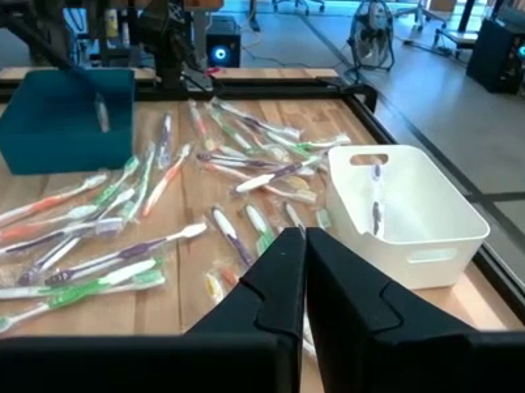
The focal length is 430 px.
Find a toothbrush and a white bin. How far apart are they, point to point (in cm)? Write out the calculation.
Toothbrush: at (55, 200), depth: about 55.4 cm
White bin: at (426, 246), depth: about 43.2 cm
Gap in the image plane: about 44.1 cm
Depth gap = 55.4 - 43.2 = 12.2 cm
Total distance = sqrt(gap in the image plane^2 + depth gap^2) = sqrt(44.1^2 + 12.2^2) = 45.8 cm
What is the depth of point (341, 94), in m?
0.910
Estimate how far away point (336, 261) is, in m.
0.084
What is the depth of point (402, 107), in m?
2.944
